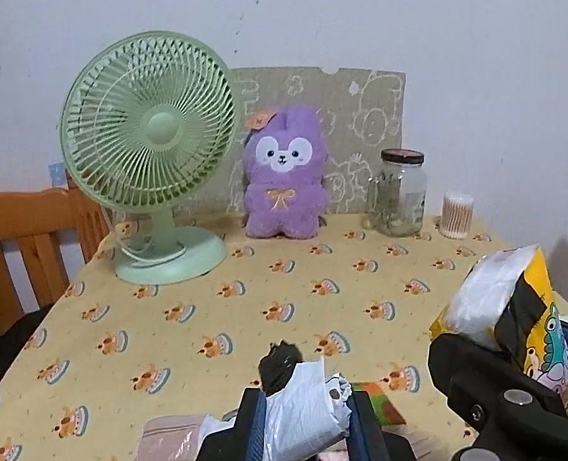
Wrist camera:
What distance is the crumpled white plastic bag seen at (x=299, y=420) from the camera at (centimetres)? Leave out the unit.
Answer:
10.3
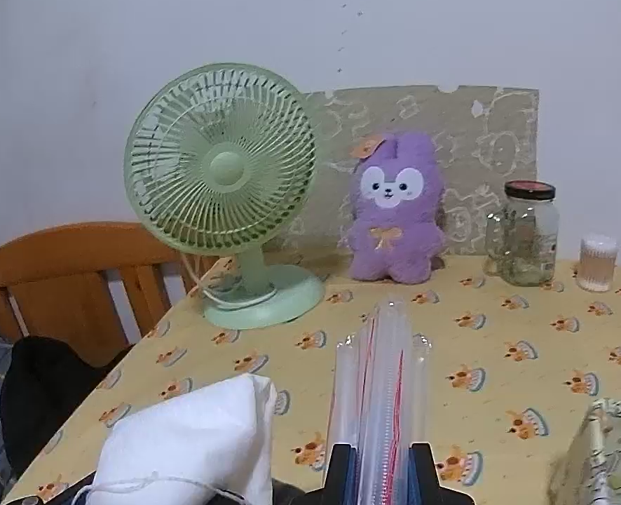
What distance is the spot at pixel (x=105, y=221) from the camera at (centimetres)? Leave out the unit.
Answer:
84.0
